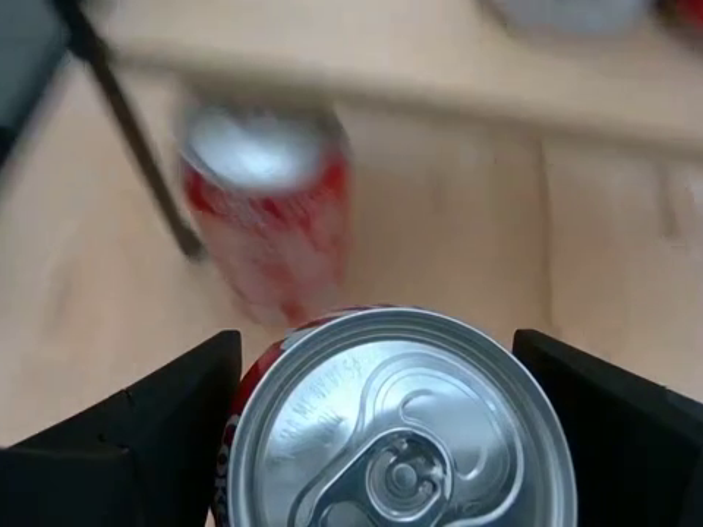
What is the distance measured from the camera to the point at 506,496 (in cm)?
7.1

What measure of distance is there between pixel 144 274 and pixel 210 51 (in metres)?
0.160

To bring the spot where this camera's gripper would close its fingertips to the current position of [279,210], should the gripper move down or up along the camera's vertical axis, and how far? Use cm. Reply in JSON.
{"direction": "up", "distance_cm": 3.7}

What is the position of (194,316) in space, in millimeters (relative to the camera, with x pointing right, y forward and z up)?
(-86, 254, -29)

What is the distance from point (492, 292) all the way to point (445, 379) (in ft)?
0.672

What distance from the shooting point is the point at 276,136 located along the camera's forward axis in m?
0.158

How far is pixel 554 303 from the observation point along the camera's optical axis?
0.270 metres

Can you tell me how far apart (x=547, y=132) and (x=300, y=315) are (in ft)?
0.470

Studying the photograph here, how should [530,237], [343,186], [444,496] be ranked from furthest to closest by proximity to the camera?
[530,237] > [343,186] > [444,496]

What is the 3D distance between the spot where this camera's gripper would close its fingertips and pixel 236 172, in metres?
0.079

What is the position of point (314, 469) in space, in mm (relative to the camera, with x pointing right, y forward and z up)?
(-6, 71, -31)

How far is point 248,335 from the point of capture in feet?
0.824

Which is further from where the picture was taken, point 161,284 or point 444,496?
point 161,284

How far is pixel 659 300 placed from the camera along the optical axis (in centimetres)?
27.5

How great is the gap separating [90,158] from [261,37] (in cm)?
20.6

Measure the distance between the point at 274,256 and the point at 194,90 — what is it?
0.211 ft

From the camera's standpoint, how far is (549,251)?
285 millimetres

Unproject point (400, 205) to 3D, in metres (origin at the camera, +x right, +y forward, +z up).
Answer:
(0.030, 0.293, 0.036)

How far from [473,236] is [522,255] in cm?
3.0

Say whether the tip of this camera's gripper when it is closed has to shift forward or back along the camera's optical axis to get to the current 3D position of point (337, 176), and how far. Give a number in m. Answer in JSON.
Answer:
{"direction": "forward", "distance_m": 0.055}

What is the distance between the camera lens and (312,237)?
176 millimetres

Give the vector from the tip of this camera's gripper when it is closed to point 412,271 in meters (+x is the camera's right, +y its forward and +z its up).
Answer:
(0.027, 0.165, 0.014)

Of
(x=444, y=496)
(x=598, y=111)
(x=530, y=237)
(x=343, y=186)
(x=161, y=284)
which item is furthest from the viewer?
(x=530, y=237)

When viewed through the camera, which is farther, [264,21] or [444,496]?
[264,21]

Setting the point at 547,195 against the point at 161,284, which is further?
the point at 547,195

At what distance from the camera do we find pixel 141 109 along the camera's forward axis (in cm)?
31.6

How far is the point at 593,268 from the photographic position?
28.2 centimetres
